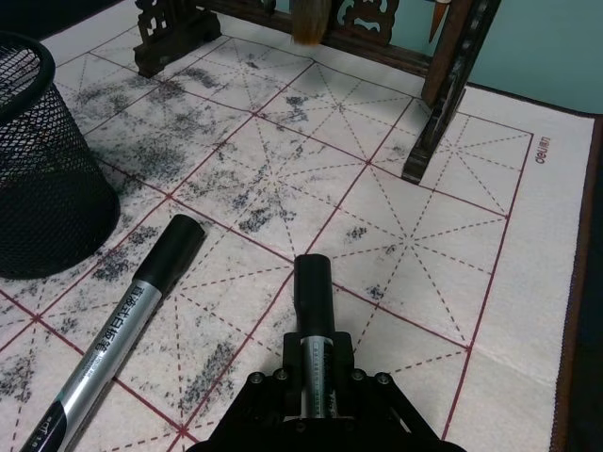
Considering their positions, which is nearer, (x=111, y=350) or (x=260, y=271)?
(x=111, y=350)

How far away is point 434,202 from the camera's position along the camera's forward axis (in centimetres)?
24.6

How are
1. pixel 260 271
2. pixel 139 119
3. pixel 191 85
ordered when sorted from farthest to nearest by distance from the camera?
pixel 191 85 > pixel 139 119 > pixel 260 271

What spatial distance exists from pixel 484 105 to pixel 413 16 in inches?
3.76

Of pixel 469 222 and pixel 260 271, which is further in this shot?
pixel 469 222

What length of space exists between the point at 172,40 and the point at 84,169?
0.195 meters

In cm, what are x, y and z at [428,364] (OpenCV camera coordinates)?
(6.3, 6.8, 18.1)

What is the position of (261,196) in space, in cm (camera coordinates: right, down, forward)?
(-2.5, -2.0, 24.7)

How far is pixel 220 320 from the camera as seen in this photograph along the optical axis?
0.194m

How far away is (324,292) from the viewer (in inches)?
6.66

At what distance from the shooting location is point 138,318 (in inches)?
7.12

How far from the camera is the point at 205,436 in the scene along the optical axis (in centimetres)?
16.1

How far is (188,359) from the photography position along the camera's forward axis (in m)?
0.181

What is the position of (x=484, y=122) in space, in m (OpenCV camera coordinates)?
(0.150, -0.084, 0.299)

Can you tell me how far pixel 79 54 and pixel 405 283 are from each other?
14.42 inches

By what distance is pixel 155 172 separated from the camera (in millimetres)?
258

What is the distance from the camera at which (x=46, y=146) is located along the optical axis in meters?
0.170

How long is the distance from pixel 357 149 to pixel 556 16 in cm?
18.7

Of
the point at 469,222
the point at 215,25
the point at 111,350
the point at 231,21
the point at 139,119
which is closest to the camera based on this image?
the point at 111,350

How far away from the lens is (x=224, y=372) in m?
0.178

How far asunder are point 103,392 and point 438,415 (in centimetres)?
15.4

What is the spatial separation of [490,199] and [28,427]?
282mm
